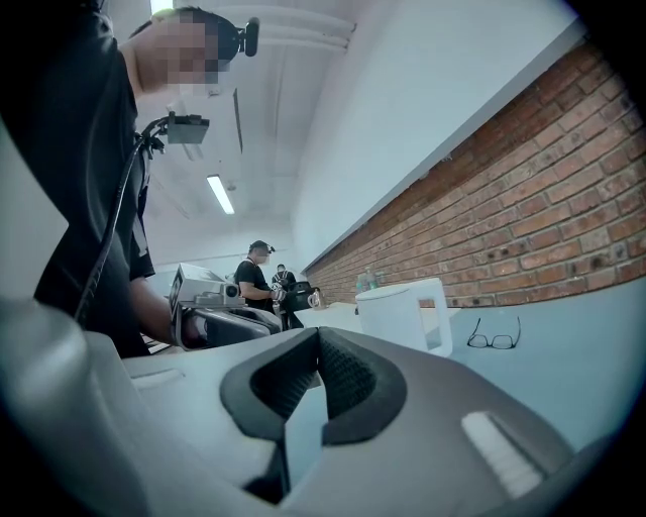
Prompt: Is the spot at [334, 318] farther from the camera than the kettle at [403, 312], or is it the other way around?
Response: the spot at [334, 318]

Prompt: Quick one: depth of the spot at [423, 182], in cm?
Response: 67.8 centimetres

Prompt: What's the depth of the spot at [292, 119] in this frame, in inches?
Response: 65.3 inches

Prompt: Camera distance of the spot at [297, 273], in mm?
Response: 3839 millimetres

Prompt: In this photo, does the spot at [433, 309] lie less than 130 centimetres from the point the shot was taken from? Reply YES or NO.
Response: YES

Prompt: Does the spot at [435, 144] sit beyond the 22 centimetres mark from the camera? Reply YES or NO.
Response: YES

